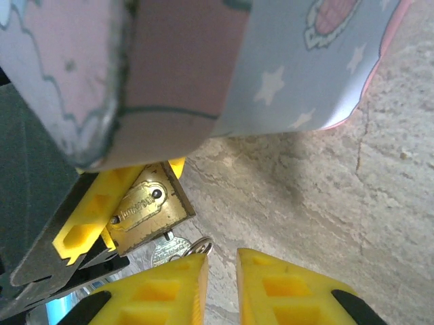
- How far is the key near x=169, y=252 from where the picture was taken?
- The camera is 0.160 m from the key near x=169, y=252.
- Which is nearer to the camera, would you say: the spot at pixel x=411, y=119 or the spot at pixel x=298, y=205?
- Should be the spot at pixel x=411, y=119.
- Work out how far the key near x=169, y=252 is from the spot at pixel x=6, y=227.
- About 0.101 m, straight-line.
